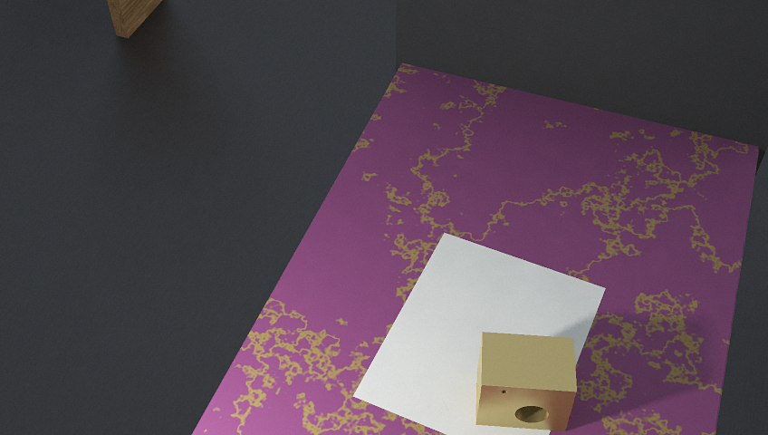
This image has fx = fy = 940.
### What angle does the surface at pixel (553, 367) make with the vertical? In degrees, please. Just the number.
90

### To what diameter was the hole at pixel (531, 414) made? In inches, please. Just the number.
1.4

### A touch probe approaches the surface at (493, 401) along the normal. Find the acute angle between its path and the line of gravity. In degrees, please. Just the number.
90

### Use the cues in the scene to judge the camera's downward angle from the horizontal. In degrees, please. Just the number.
48

